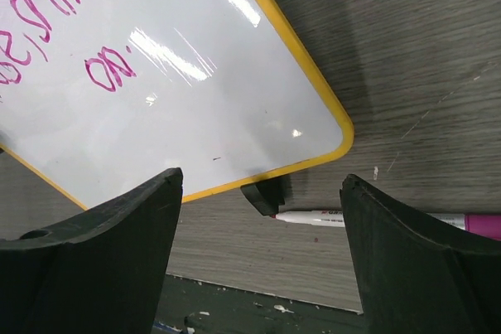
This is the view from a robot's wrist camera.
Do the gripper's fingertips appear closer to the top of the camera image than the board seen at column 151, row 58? No.
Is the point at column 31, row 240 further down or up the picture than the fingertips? In the picture, the point at column 31, row 240 appears further down.
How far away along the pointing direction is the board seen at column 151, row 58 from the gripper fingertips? Something like 0.072 metres.
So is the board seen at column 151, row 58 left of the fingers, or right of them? Left!
